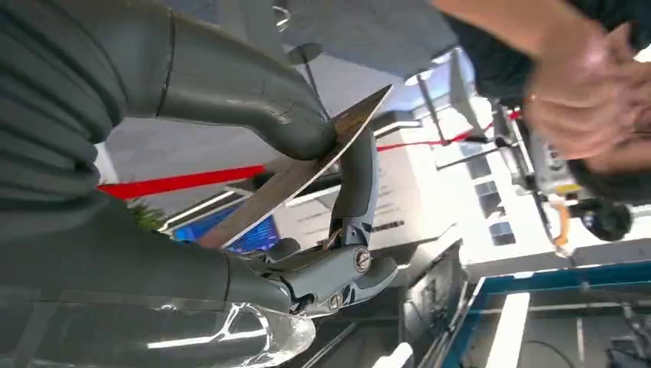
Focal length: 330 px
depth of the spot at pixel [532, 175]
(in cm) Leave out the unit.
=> 179.2
